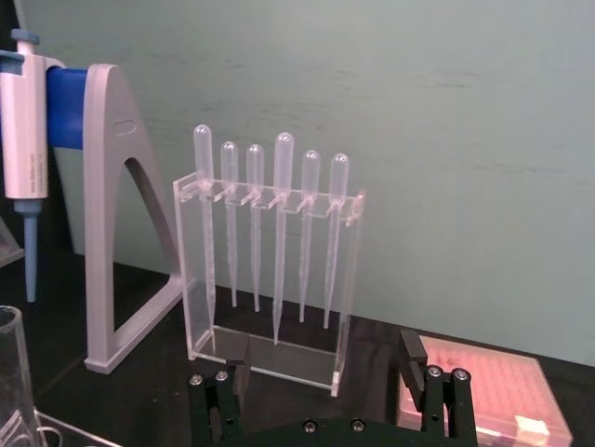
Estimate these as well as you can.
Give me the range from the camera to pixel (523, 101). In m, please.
approximately 0.575 m
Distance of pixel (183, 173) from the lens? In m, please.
approximately 0.808 m
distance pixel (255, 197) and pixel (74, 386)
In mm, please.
approximately 249 mm
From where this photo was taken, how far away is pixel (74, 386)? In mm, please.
approximately 341 mm
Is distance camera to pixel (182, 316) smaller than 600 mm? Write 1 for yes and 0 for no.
1
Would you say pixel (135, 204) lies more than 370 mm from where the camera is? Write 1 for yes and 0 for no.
1
